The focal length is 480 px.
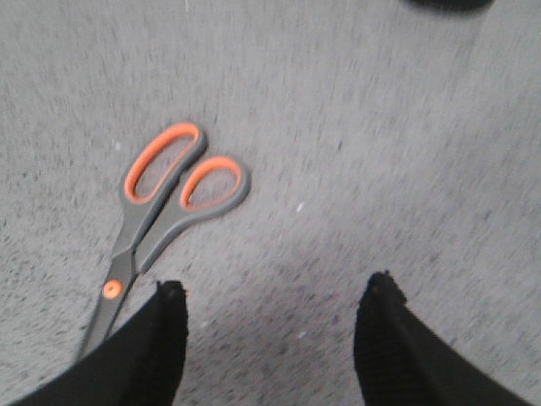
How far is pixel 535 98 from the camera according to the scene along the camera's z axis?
32.8 centimetres

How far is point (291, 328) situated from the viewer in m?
0.268

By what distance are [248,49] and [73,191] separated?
0.164m

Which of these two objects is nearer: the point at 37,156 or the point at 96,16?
the point at 37,156

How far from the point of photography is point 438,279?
0.275 m

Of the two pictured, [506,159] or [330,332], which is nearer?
[330,332]

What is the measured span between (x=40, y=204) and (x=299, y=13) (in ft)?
0.781

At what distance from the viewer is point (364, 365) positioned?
0.109 metres

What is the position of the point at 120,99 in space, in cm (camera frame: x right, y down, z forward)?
(-10.8, -7.5, 34.6)

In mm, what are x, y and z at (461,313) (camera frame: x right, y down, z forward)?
(105, 60, 267)

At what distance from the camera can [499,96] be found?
330 mm

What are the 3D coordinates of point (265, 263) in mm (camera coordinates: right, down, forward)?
(-3, 36, 285)

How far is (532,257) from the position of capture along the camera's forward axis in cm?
27.8

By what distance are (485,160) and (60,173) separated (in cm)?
27.8

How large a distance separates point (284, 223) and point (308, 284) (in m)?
0.040

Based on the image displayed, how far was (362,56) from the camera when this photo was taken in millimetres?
353

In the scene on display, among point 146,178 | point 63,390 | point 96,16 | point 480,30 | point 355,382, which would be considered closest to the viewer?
point 63,390

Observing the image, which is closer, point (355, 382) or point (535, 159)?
point (355, 382)

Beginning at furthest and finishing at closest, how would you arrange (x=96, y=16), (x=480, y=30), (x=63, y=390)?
(x=96, y=16)
(x=480, y=30)
(x=63, y=390)

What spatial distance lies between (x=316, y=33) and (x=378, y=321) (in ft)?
1.014

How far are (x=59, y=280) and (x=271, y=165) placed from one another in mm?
146

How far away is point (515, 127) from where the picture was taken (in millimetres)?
318

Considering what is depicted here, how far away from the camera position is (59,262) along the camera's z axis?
0.961 ft
